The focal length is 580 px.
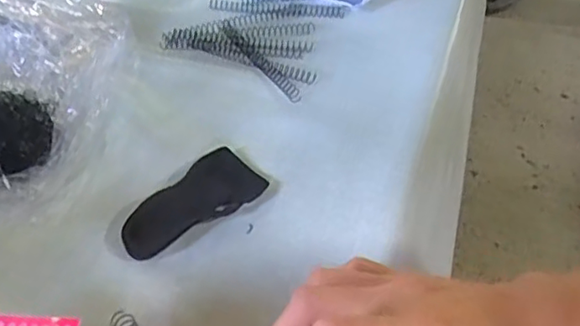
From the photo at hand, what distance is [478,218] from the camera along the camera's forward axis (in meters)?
1.415

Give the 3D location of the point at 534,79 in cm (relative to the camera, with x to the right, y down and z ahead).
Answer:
(70.6, -24.5, 169.2)

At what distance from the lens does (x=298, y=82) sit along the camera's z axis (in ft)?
1.873

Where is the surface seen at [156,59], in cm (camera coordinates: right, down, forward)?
(-14.2, -11.1, 61.1)

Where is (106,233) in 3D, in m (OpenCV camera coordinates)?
(-0.146, 0.055, 0.471)

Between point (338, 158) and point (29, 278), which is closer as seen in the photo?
point (29, 278)

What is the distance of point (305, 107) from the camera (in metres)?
0.552

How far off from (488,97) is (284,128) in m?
1.248

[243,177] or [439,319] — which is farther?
[243,177]

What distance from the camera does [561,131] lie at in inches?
61.04

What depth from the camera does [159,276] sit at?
0.448 metres

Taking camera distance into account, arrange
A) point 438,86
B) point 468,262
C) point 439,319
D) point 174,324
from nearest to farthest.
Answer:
point 439,319, point 174,324, point 438,86, point 468,262

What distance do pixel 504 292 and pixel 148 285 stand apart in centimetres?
26.8

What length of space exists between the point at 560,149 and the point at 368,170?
1210 millimetres

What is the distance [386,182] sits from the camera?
19.41 inches

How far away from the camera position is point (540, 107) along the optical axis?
5.320ft

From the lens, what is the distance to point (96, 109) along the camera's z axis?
510mm

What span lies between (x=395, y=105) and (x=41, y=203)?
0.319m

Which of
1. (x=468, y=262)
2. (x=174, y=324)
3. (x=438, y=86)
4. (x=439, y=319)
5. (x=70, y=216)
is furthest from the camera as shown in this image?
(x=468, y=262)

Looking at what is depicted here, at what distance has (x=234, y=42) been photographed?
2.029ft

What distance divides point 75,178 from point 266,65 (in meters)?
0.224
